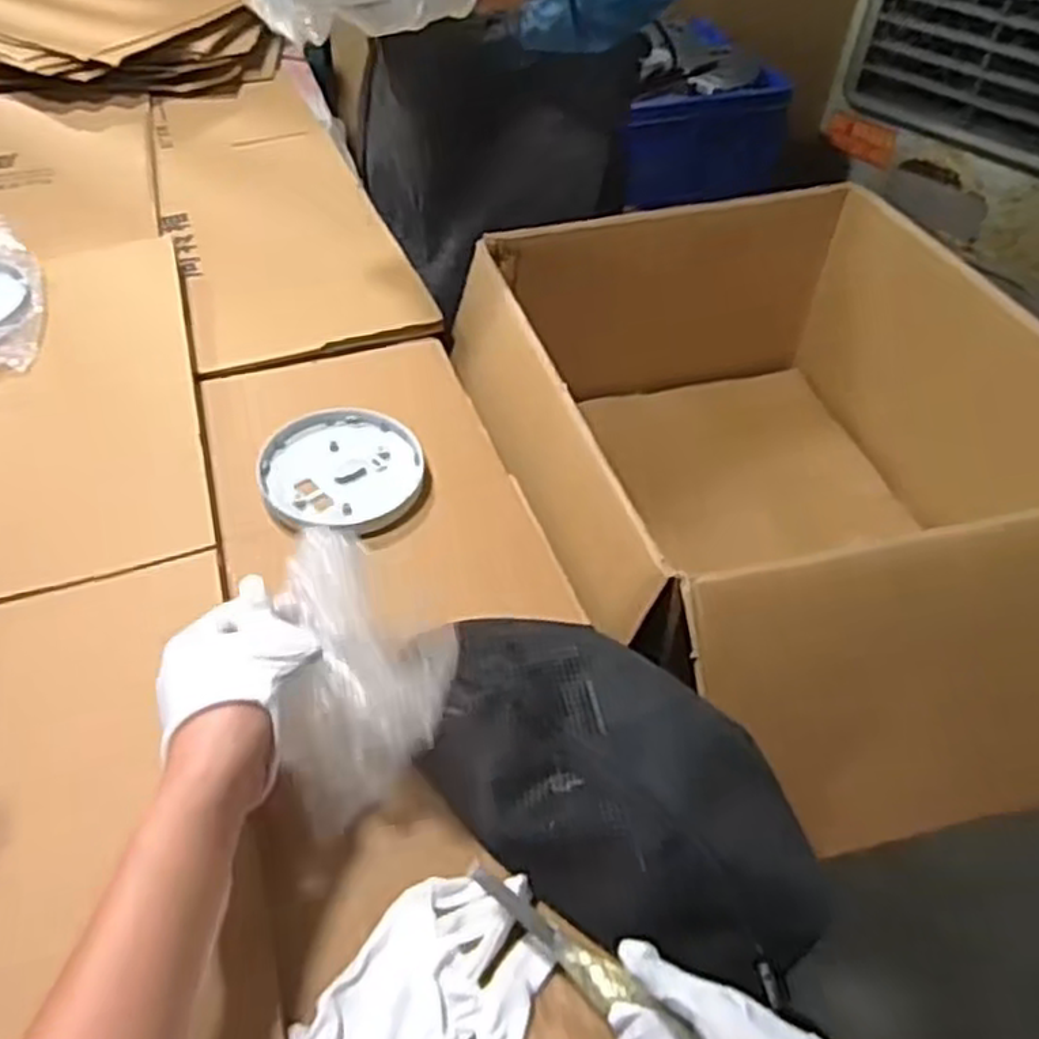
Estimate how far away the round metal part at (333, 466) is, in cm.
77.7
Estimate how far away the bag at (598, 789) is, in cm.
53.6
